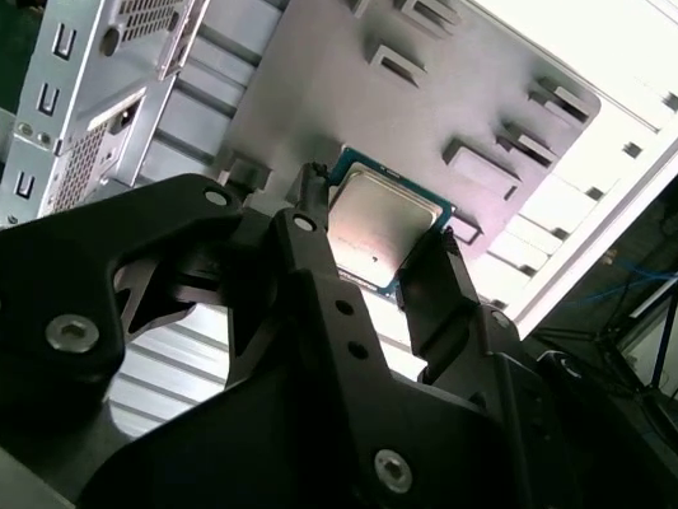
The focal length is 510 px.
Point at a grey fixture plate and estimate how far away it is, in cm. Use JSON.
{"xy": [463, 84], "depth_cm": 33.7}
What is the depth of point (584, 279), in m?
1.44
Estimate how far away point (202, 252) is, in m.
0.10
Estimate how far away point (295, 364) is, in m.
0.08
